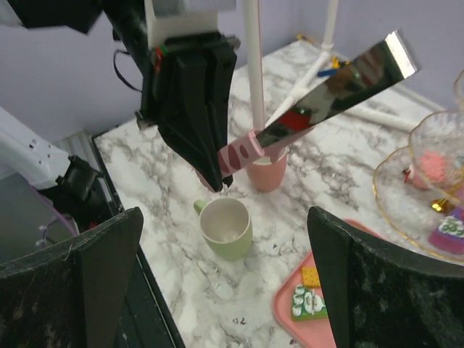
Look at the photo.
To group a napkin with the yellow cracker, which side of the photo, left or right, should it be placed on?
right

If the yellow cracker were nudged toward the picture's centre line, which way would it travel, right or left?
left

